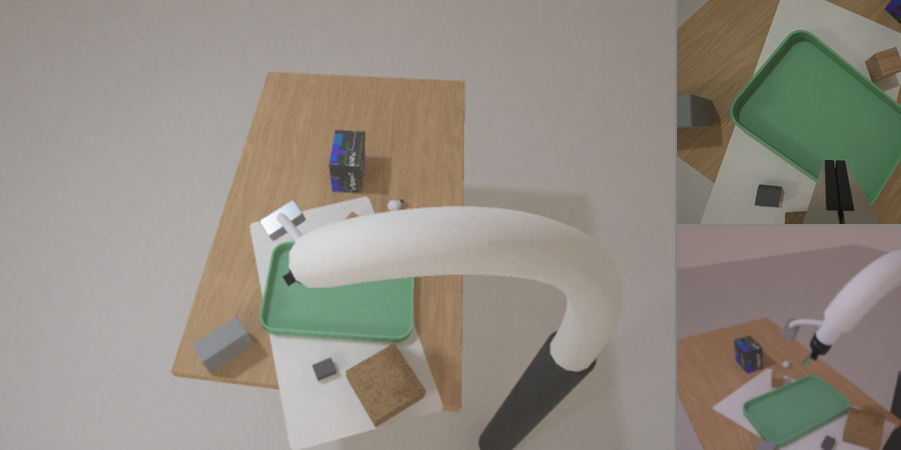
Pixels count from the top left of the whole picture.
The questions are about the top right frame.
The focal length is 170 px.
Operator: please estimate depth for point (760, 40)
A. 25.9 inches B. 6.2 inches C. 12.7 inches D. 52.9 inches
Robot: C
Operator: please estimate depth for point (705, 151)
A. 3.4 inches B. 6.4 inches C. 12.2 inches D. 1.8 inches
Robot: C
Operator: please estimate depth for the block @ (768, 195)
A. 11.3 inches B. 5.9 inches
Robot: A
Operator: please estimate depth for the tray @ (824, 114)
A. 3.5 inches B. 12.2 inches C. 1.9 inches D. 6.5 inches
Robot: B
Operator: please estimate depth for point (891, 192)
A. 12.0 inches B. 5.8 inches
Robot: A
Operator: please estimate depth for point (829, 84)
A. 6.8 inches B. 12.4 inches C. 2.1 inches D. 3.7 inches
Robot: B
